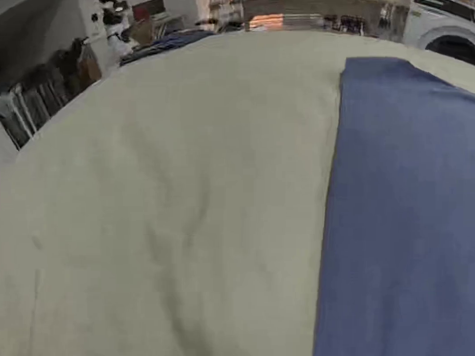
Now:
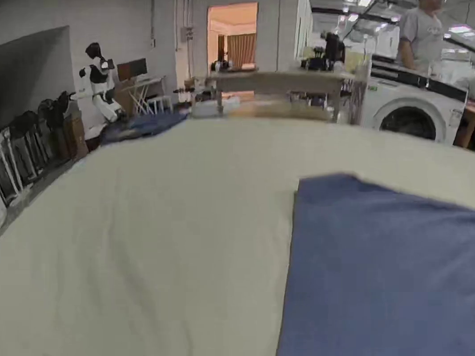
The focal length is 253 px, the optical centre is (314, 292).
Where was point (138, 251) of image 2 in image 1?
[157, 123]
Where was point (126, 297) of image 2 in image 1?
[137, 161]
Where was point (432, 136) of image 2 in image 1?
out of view
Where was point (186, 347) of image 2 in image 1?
[202, 195]
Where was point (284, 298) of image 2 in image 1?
[332, 149]
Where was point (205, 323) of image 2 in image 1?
[230, 170]
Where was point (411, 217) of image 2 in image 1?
[471, 108]
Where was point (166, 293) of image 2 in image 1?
[185, 149]
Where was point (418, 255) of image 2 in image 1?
out of view
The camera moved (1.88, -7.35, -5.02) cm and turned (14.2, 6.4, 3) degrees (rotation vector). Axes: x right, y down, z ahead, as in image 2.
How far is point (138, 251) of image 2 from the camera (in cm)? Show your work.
Same point in image 1: (157, 123)
Lens distortion: too large to triangulate
Depth by eye ≈ 27.7 cm
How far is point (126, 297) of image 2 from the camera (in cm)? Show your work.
Same point in image 1: (137, 161)
Lens distortion: too large to triangulate
Depth by eye ≈ 23.1 cm
